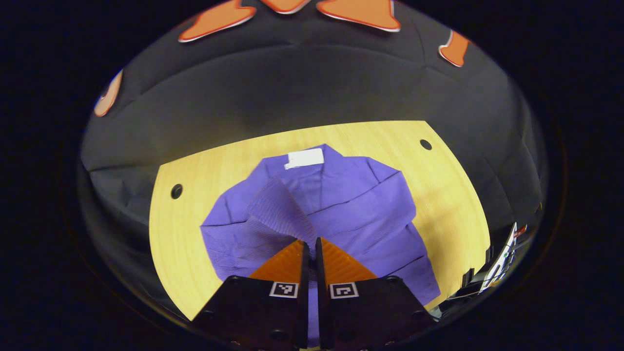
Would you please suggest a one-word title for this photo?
Laundry
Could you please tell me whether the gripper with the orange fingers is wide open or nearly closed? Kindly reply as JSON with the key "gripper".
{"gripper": "nearly closed"}
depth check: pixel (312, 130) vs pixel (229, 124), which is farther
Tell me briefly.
I'd go with pixel (312, 130).
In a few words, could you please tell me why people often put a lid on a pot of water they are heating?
To boil it faster
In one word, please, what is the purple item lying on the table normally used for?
Wearing
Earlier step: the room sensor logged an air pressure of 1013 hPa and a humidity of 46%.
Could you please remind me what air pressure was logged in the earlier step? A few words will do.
1013 hPa
